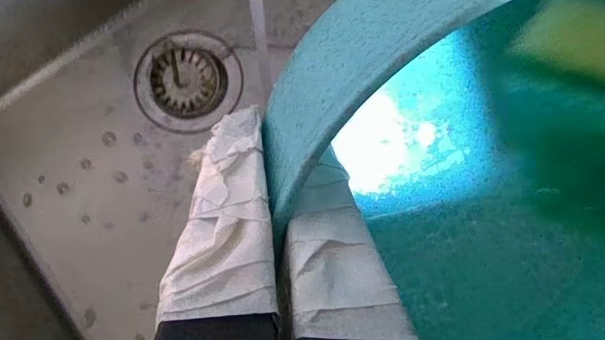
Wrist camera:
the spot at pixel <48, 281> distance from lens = 0.50 m
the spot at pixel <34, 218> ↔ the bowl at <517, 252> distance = 0.48 m
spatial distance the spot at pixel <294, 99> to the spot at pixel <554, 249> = 0.10 m
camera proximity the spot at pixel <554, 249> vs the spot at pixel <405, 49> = the spot at pixel <405, 49>
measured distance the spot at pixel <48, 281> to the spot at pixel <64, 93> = 0.19 m
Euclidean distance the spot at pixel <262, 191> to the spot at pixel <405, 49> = 0.03 m
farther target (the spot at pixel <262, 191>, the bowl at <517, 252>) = the bowl at <517, 252>
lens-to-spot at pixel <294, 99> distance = 0.11 m
